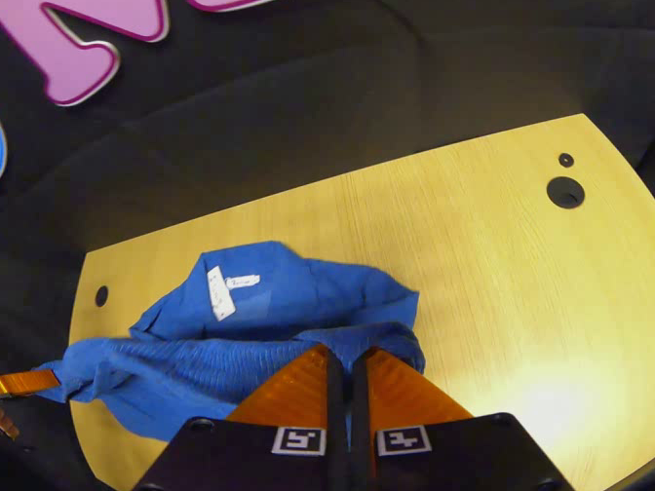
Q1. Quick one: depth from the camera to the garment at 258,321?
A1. Roughly 37.8 centimetres.

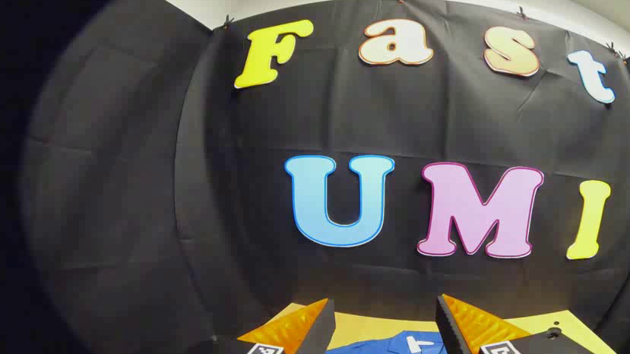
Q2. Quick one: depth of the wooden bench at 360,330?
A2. Roughly 61.0 centimetres.

